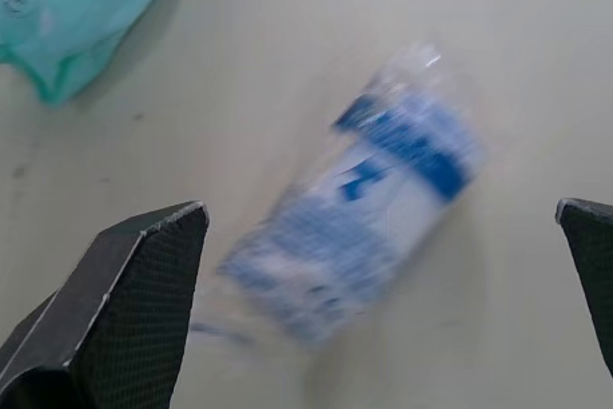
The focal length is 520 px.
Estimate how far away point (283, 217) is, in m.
0.125
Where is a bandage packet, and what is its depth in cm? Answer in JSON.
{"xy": [321, 259], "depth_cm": 12.0}
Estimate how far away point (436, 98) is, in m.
0.131
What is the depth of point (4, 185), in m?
0.161
